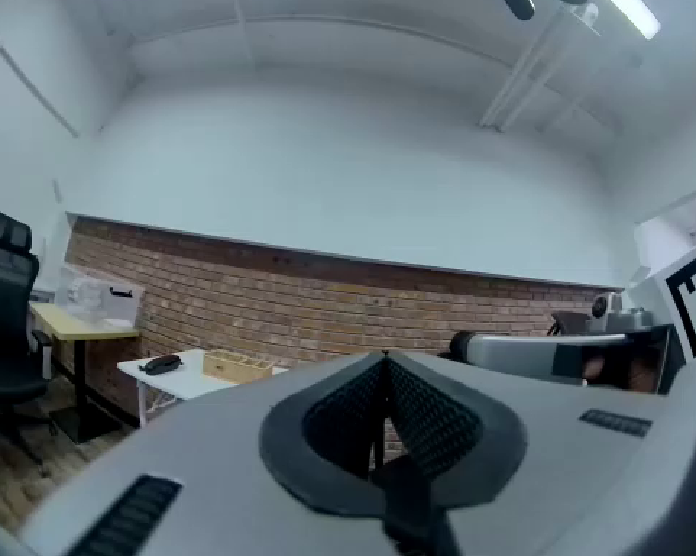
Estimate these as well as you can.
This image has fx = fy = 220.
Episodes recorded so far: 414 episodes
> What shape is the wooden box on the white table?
Rectangular
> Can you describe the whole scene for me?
This is a wide, distorted view of an indoor room with a brick lower wall and a plain white wall above it. A black office chair and small tables holding a few items stand on the left, over a wood-look floor. A grey gripper with dark textured fingers fills much of the foreground.
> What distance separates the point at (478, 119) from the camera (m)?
1.37 m
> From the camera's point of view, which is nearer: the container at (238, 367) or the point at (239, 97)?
the container at (238, 367)
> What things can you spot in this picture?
I can see an office chair, a couple of tables, a wooden box, a dark object on a table, a clear bin, a brick wall and the gripper up close.
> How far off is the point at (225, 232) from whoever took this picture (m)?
1.23 m
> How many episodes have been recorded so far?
414 episodes
